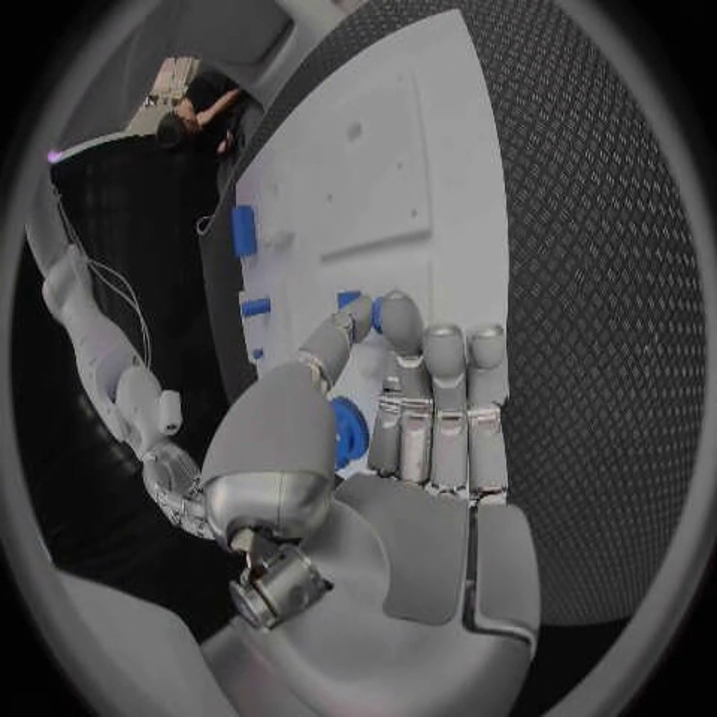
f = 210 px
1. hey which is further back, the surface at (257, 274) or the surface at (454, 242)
The surface at (257, 274).
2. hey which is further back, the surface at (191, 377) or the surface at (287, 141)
The surface at (191, 377).
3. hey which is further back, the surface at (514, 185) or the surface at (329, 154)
The surface at (329, 154).
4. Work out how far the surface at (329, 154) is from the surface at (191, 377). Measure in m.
0.740 m.
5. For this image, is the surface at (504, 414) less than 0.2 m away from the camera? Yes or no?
Yes.
